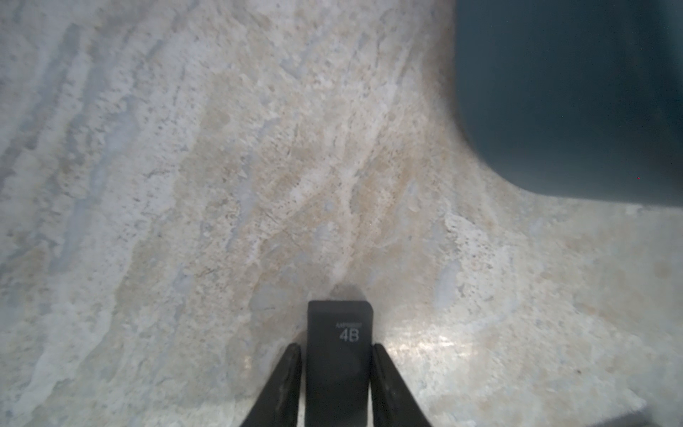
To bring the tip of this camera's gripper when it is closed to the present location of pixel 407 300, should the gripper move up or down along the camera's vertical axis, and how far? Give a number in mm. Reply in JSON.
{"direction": "up", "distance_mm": 18}

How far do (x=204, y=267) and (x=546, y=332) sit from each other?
0.147 m

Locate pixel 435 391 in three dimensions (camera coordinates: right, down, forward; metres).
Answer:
(0.043, 0.071, 0.104)

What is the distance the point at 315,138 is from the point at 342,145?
0.034ft

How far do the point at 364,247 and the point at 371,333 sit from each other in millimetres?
30

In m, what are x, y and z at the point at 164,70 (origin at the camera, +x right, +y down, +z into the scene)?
(-0.062, -0.049, 0.085)

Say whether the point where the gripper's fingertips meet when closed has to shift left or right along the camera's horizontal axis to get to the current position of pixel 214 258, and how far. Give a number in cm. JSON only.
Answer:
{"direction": "left", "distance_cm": 4.7}

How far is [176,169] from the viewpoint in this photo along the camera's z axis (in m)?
0.089

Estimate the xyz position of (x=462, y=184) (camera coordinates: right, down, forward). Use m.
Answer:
(0.051, -0.012, 0.097)

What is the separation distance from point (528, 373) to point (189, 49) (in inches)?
7.28

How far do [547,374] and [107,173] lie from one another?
0.197m

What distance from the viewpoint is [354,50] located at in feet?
0.293

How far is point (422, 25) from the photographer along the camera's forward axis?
90 mm

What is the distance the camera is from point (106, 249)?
0.089 metres

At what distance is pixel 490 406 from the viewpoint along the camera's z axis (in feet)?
0.350

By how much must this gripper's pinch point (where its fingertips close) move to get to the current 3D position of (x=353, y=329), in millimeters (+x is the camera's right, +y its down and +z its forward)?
(6, -12, -7)

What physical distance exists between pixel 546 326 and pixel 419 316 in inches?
2.31

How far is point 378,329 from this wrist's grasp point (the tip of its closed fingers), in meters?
0.019

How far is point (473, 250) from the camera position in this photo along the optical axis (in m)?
0.100

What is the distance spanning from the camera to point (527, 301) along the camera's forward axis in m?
0.104

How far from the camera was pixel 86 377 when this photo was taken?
3.66 inches

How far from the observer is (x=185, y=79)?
3.39 inches
